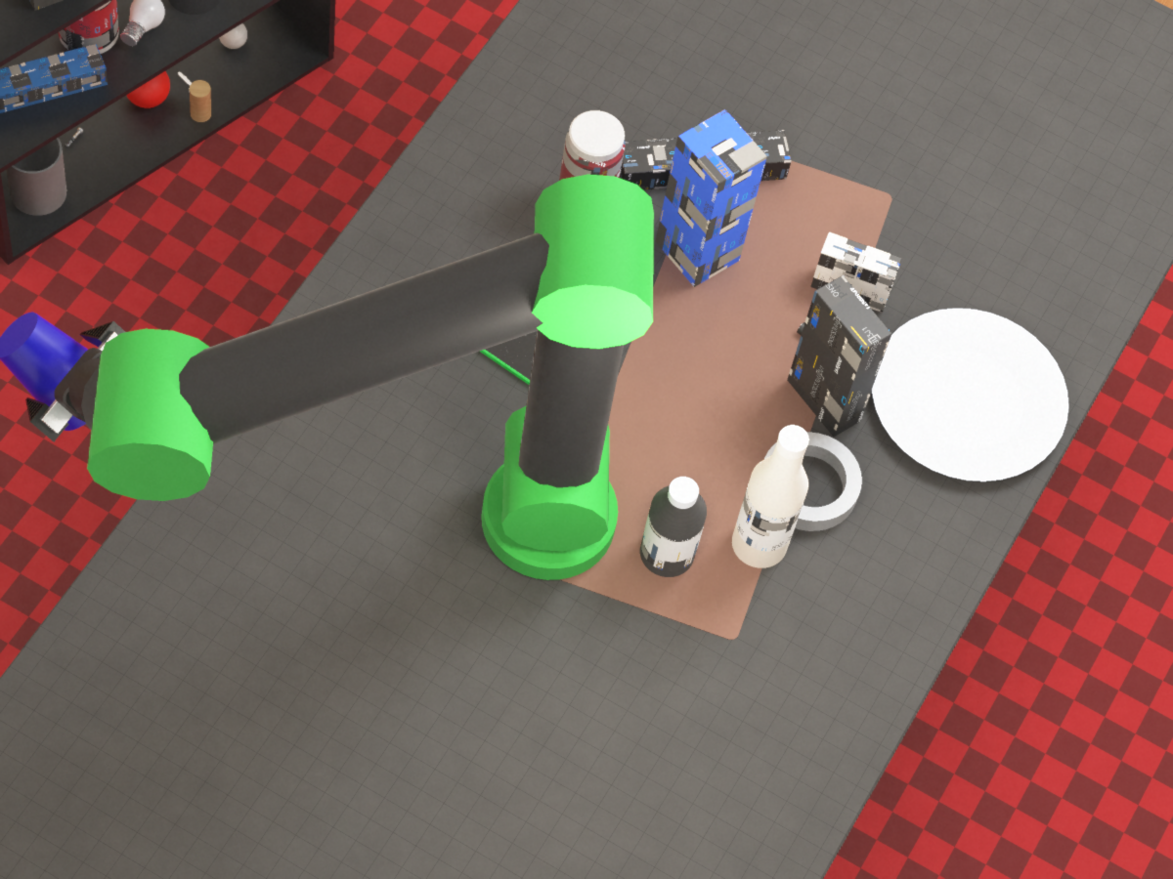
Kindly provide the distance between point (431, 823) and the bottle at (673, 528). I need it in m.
0.39 m
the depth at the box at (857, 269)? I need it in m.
3.16 m
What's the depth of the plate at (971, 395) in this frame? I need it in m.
3.17 m
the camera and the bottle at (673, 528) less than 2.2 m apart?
nope
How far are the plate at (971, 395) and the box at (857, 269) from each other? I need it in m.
0.19 m
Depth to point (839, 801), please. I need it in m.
2.92 m
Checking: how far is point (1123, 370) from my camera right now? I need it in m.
4.16 m
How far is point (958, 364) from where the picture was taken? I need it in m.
3.18 m
